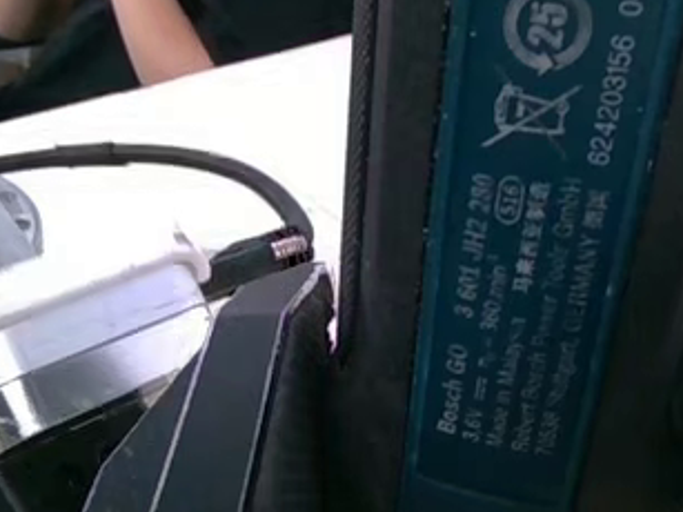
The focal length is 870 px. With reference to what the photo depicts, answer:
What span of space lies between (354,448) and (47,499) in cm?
9.1

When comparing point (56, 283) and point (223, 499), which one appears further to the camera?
point (56, 283)

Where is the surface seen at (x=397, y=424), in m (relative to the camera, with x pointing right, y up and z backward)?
(0.005, -0.014, -0.073)

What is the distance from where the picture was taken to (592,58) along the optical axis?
0.189 ft

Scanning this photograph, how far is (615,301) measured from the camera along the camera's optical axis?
0.06 meters

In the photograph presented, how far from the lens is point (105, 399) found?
0.466 feet

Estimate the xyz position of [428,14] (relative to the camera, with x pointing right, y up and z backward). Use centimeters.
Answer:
(0.6, 1.7, -6.1)

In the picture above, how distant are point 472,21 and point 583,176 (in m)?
0.01

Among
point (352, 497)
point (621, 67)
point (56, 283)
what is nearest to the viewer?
point (621, 67)

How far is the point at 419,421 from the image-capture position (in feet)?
0.23

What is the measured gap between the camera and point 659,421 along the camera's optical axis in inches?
2.70

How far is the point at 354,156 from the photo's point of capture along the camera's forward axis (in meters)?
0.07

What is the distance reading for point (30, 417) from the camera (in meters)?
0.14

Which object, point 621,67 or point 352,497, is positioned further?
point 352,497

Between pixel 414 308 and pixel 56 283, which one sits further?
pixel 56 283

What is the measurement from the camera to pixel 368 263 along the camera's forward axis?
0.230 ft

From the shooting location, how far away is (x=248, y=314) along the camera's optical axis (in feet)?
0.26

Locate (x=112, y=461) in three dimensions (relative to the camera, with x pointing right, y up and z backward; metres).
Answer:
(-0.017, -0.015, -0.066)

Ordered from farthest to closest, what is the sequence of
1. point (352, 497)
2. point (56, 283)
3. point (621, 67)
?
point (56, 283) > point (352, 497) > point (621, 67)

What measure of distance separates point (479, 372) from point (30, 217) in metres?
0.19

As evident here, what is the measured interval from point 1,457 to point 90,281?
32 mm

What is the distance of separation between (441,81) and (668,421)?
0.110 feet
